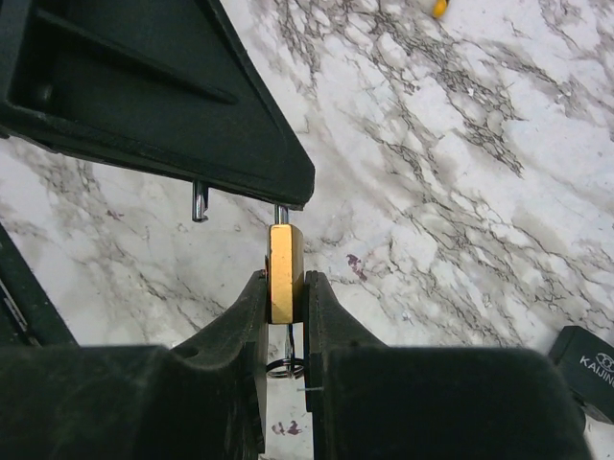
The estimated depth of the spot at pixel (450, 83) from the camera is 350 mm.
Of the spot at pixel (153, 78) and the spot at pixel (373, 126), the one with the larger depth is the spot at pixel (373, 126).
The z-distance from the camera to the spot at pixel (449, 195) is 325 mm.
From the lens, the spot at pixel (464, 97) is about 347 mm away.
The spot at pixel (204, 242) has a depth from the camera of 307 mm.
